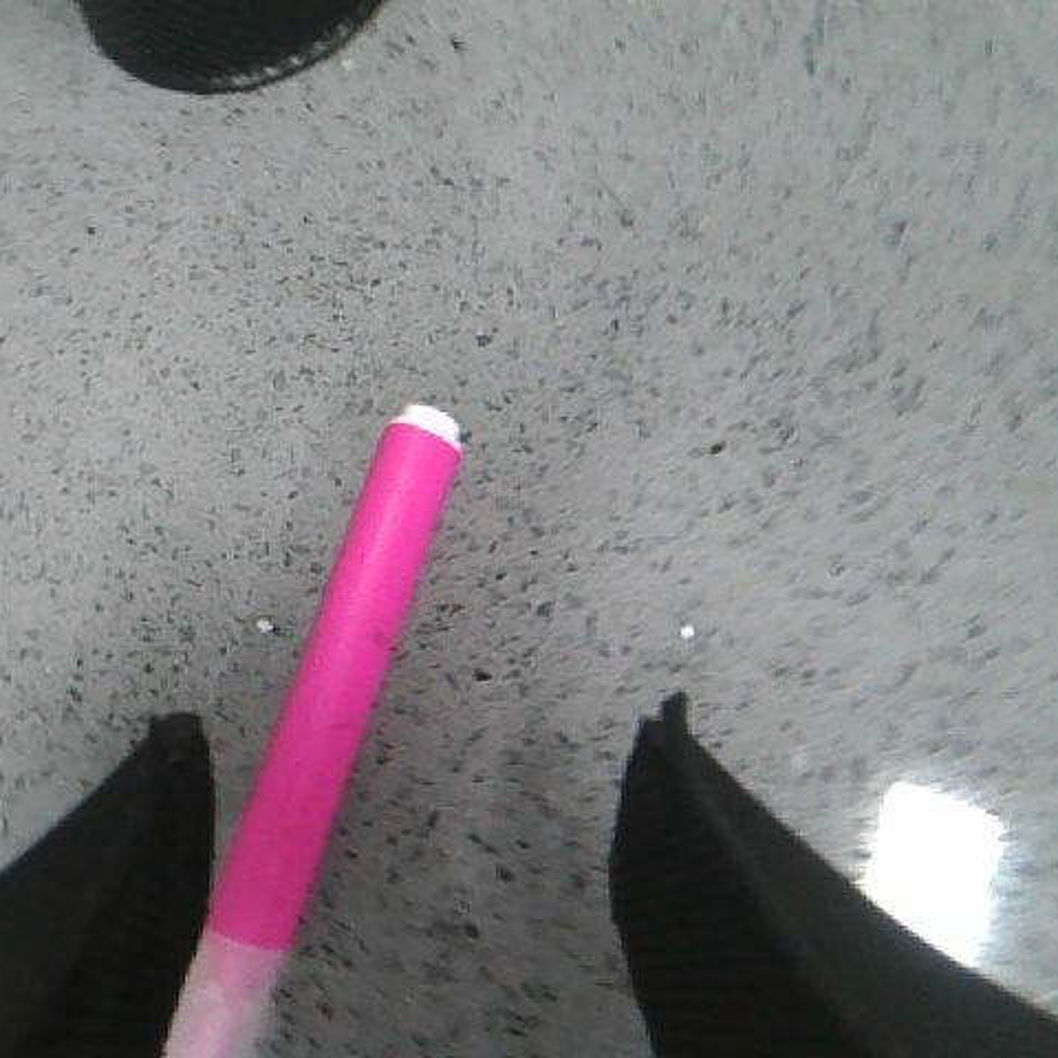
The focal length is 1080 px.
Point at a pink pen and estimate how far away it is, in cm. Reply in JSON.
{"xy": [274, 858], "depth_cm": 18.0}
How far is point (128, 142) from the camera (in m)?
0.25
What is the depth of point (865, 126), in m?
0.22
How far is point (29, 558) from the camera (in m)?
0.22
